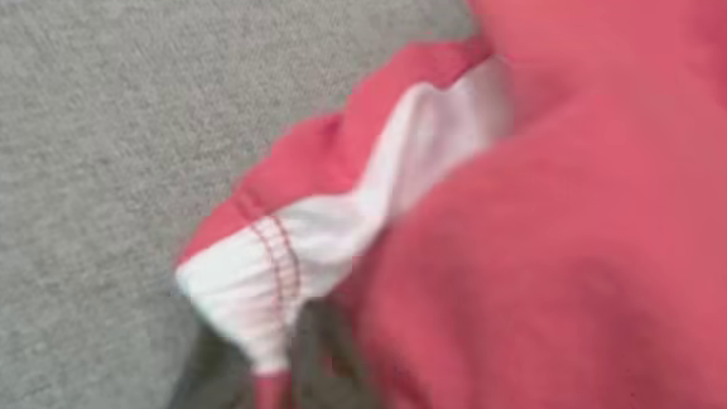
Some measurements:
How far is pixel [135, 53] from me, looking through this camera? Use inches. Roughly is fine. Digits only.
=> 5
What distance separates pixel [145, 144] from the camera? Use inches. Roughly is fine. Digits only.
=> 5
In this image, which is closer: pixel [162, 361] or pixel [335, 41]?
=> pixel [162, 361]
